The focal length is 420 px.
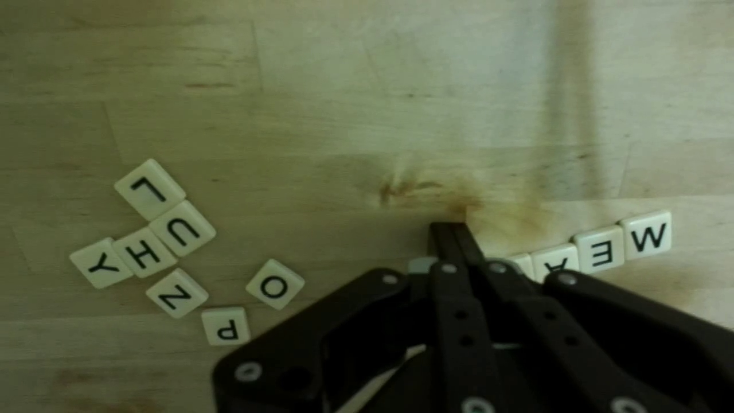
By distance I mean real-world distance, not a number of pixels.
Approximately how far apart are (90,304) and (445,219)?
0.515 ft

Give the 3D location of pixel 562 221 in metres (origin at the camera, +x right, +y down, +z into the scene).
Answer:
(0.079, 0.005, 0.171)

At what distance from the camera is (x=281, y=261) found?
0.176 metres

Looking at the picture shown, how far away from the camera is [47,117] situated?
0.149 meters

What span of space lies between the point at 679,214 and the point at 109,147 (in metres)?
0.223

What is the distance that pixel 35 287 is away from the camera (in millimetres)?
179

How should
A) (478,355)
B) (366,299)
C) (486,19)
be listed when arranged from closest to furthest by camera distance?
(478,355), (366,299), (486,19)

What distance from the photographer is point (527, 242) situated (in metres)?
0.175

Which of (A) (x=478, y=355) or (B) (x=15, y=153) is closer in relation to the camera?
(A) (x=478, y=355)

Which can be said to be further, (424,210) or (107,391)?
(107,391)

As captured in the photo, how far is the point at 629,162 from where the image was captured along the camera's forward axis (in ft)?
0.528

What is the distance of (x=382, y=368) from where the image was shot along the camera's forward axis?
4.65 inches

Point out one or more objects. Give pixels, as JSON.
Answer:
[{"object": "tile", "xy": [521, 263]}]

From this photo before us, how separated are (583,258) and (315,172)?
116 millimetres

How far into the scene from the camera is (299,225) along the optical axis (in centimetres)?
16.9

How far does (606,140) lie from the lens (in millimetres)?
157

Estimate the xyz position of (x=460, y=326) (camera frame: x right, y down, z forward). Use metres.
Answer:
(0.020, 0.026, 0.093)

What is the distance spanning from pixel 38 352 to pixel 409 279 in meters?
0.184
